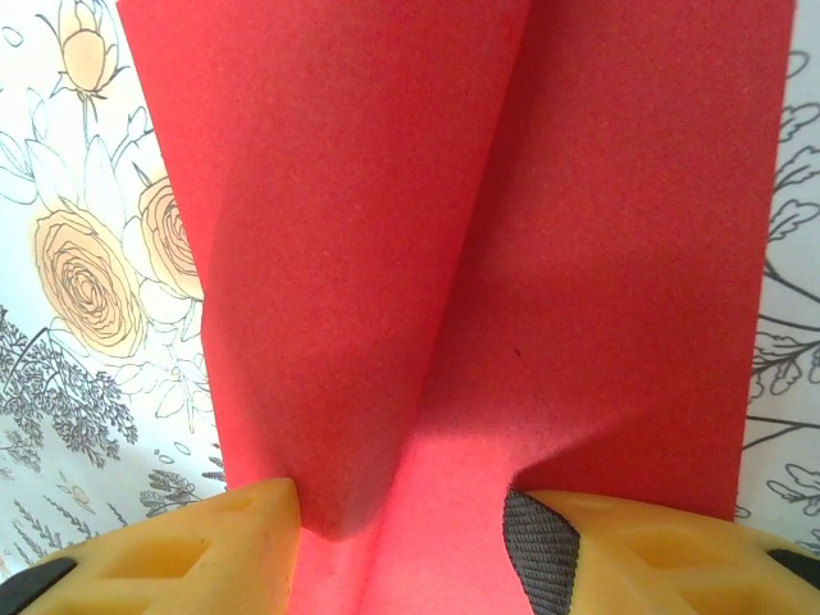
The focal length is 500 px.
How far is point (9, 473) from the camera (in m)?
0.165
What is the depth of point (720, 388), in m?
0.060
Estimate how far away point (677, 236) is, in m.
0.055
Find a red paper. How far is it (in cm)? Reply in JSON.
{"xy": [326, 127], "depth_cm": 6.3}
